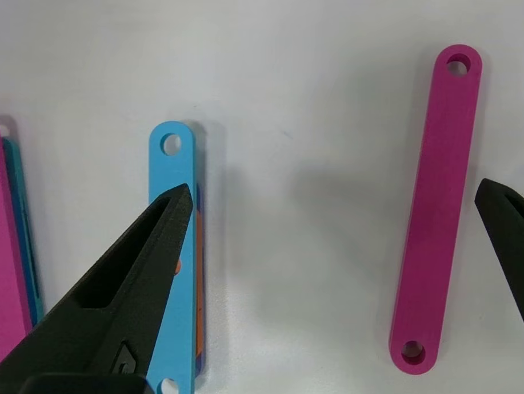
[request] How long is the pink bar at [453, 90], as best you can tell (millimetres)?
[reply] ~123 millimetres
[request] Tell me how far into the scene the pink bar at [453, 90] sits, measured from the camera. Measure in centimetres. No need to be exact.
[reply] ~14 centimetres
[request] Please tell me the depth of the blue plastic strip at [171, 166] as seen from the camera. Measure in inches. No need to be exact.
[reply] ~6 inches
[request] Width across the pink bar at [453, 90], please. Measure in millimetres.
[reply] ~17 millimetres
